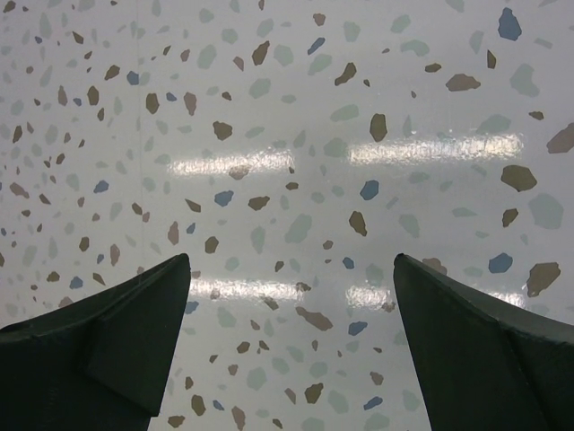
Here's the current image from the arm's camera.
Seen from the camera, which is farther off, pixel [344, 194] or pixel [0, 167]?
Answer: Pixel [0, 167]
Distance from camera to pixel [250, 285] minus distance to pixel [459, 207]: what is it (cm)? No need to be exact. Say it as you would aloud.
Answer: Five centimetres
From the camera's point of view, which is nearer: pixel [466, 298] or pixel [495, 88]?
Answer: Pixel [466, 298]
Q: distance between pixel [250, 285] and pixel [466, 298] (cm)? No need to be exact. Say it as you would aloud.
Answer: Twenty-two centimetres
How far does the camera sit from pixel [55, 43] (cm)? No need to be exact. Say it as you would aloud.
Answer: Thirty-five centimetres
